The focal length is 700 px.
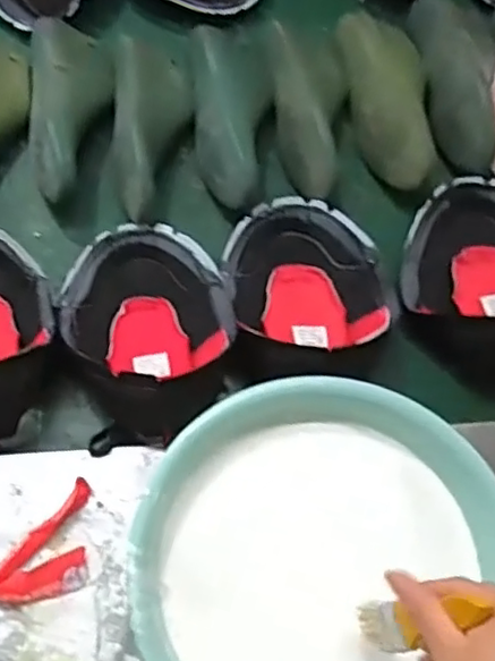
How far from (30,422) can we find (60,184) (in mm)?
247

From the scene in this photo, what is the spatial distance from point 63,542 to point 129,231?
334 millimetres

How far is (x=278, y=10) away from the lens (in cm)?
91.5

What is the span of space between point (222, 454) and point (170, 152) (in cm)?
37.7

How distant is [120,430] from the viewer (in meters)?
0.689

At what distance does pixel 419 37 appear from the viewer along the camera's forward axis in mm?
893

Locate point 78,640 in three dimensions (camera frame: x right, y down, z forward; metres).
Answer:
(-0.150, 0.275, 0.595)

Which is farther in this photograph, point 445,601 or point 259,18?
point 259,18

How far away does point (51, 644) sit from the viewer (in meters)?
0.587

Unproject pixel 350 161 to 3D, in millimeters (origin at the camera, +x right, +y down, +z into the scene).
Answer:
(120, -198, 863)

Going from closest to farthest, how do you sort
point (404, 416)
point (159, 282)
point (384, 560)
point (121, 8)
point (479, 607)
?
1. point (479, 607)
2. point (404, 416)
3. point (384, 560)
4. point (159, 282)
5. point (121, 8)

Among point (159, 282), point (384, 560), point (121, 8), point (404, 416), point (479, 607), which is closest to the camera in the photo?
point (479, 607)

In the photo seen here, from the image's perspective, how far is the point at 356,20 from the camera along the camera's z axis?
86.0 cm

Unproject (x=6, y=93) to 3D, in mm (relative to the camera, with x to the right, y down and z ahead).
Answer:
(-266, -259, 773)

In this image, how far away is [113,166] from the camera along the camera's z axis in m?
0.797

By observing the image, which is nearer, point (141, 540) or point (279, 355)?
point (141, 540)

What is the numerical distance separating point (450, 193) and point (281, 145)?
197mm

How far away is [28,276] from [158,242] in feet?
0.477

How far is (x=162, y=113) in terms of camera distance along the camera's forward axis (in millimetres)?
777

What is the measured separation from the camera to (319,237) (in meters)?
0.787

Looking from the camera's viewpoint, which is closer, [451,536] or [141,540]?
[141,540]

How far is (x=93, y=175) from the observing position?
0.794m

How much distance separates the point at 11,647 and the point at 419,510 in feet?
1.270
